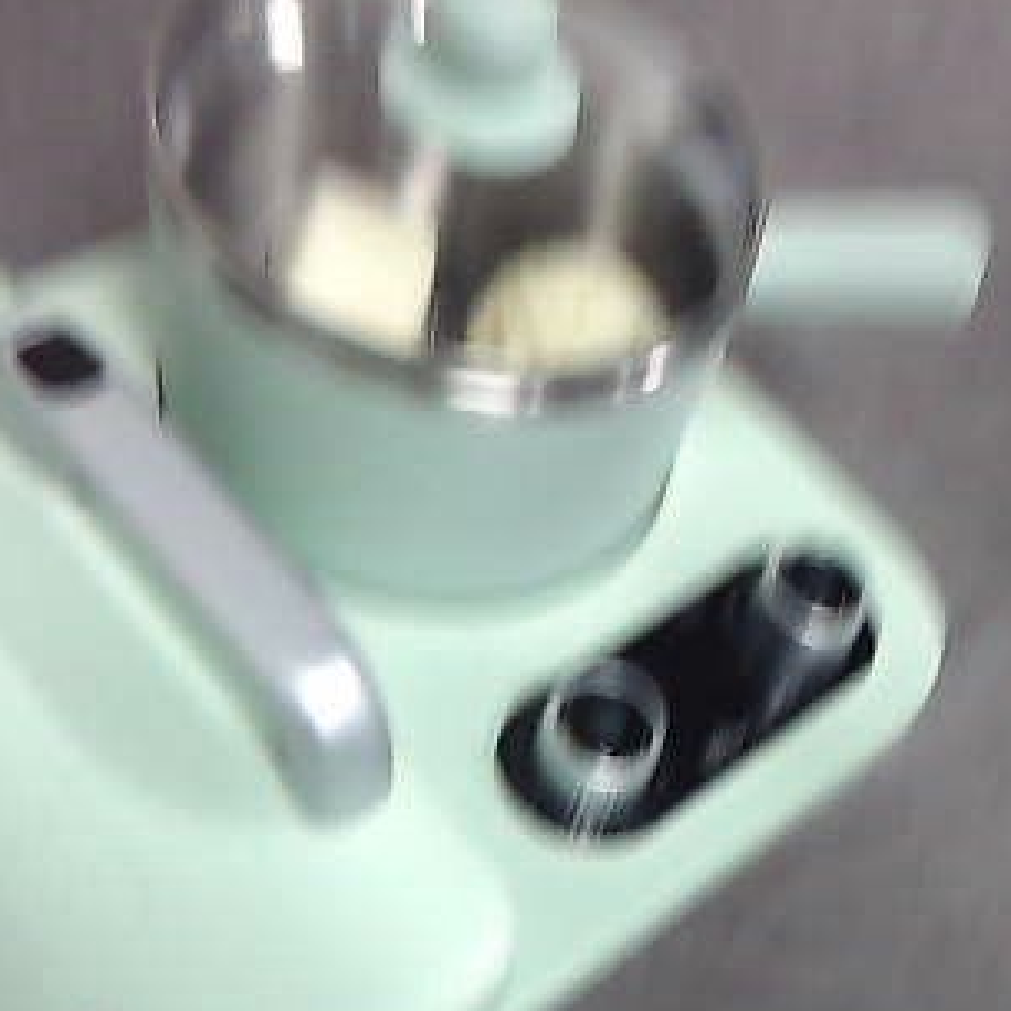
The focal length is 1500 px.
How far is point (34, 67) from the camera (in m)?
0.57
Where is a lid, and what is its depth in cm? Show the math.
Position in the image: (435, 150)
Opposite edges: (160, 44), (749, 276)
Apparent size = √((749 − 160)² + (276 − 44)²) = 633 px
Real size ≈ 15.5 cm
Distance from the camera = focal length × real size ÷ apparent size = 1500 × 15.5 ÷ 633 = 36.7 cm
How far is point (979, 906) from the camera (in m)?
0.48
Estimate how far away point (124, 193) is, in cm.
55.2
